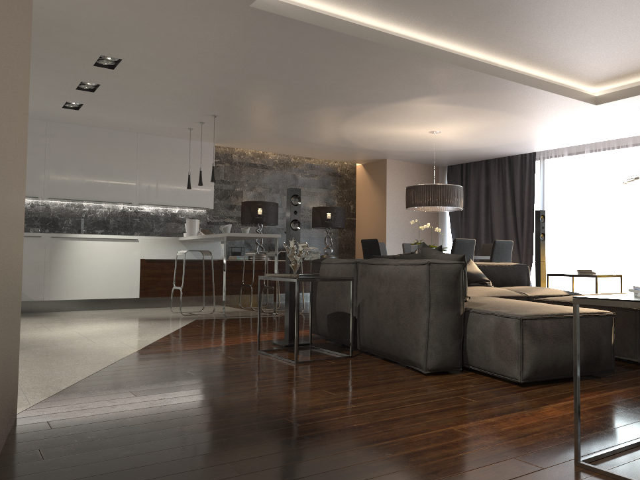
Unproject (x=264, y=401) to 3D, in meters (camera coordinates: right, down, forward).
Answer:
(-0.26, 0.78, 2.86)

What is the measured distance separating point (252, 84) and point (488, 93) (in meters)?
2.50

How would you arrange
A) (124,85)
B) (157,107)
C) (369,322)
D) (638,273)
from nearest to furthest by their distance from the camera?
1. (369,322)
2. (124,85)
3. (157,107)
4. (638,273)

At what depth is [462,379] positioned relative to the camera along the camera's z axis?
130 inches

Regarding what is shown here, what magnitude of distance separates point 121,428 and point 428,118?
5.75 m

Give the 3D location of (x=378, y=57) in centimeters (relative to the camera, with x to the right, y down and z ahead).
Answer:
(52, -163, 516)

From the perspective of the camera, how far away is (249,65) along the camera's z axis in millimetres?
5540

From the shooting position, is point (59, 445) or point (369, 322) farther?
point (369, 322)

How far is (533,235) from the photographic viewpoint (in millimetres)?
9571

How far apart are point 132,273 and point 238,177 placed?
2472mm

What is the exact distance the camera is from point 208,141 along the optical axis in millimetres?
9192

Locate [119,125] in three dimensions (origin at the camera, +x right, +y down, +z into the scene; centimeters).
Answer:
(-270, -156, 829)

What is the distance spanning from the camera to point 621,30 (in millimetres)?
4729

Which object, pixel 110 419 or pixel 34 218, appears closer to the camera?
pixel 110 419

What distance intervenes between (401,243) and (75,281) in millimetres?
5205

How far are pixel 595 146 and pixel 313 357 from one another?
685 cm

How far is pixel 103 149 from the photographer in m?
8.52

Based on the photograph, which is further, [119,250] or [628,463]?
[119,250]

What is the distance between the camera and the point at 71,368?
12.5 ft

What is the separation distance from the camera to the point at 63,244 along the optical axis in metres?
7.92

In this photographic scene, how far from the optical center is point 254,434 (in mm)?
2320

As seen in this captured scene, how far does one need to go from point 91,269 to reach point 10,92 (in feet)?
20.8

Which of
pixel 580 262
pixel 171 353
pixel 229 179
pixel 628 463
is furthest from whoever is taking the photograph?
pixel 229 179
